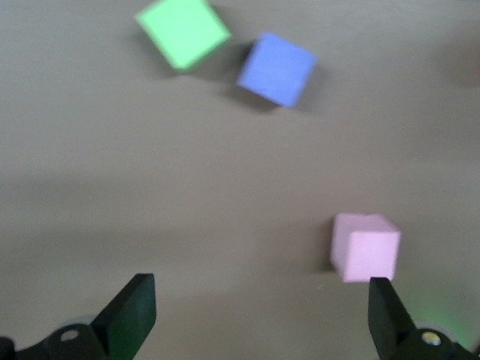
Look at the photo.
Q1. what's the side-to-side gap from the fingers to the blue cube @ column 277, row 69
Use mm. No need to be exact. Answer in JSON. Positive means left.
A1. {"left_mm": -2}

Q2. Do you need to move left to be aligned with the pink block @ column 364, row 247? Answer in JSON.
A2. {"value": false}

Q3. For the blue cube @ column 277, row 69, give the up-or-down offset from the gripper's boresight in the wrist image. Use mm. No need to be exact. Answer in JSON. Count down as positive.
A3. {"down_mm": -133}

